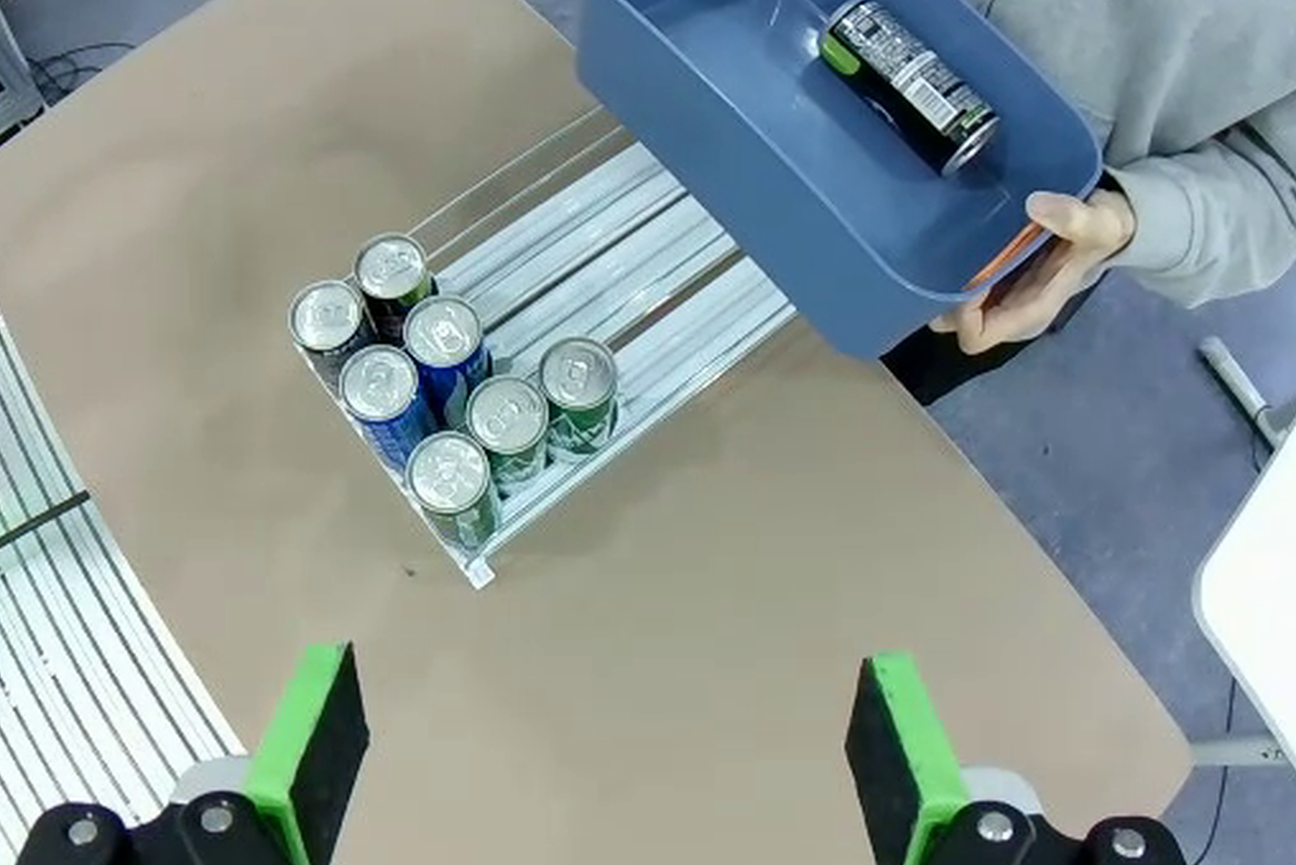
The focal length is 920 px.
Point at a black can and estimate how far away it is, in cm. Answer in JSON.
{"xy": [945, 123], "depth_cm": 48.9}
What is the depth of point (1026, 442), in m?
1.697
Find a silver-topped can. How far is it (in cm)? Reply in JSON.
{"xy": [503, 406], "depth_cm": 57.8}
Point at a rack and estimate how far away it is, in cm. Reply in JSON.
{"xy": [582, 241], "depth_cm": 76.8}
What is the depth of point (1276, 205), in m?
0.486
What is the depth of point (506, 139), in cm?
80.5
